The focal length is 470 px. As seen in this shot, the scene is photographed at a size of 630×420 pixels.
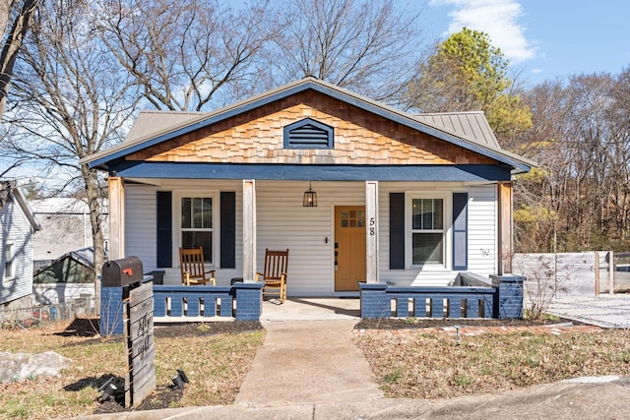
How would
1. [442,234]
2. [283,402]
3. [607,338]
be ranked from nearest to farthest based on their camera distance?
[283,402] → [607,338] → [442,234]

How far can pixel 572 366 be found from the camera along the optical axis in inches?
202

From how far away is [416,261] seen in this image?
10.1 metres

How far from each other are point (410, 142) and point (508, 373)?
428cm

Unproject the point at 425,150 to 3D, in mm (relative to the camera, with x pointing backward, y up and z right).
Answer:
(-8094, 1036, 1910)

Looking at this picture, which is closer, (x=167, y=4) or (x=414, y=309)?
(x=414, y=309)

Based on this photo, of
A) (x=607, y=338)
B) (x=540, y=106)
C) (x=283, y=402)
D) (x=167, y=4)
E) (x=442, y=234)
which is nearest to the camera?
(x=283, y=402)

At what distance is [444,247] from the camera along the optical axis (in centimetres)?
1001

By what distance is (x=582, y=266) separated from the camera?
11766mm

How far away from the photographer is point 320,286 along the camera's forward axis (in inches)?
408

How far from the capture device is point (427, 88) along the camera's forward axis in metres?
19.8

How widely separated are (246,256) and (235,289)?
59cm

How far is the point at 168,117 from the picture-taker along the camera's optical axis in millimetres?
10828

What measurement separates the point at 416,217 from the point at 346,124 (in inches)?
123

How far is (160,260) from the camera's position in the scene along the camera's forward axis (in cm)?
999

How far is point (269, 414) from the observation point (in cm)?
411

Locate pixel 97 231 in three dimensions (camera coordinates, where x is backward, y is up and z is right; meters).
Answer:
(-16.83, -0.78, -7.78)

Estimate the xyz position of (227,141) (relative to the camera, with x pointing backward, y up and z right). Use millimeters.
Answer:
(-8016, 1177, -1488)

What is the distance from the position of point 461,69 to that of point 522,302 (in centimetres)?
1512

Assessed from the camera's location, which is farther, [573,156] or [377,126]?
[573,156]

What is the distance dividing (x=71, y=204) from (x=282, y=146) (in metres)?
13.6

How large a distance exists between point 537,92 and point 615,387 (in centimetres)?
2320

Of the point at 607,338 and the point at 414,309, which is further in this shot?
the point at 414,309
